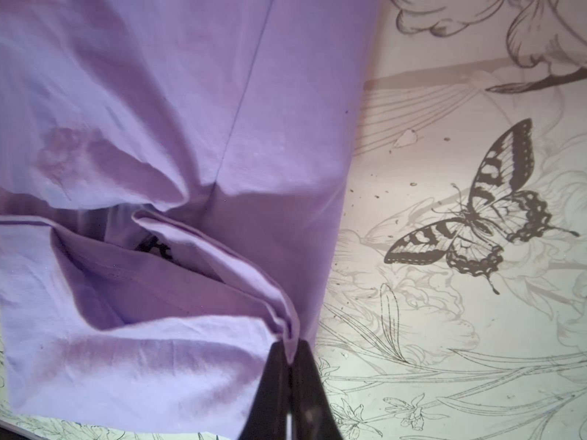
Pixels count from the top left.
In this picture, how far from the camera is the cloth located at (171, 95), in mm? approximately 117 millimeters
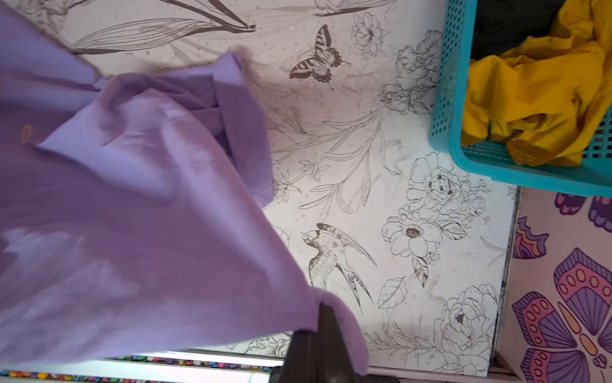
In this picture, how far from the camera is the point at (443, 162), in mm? approximately 395 millimeters
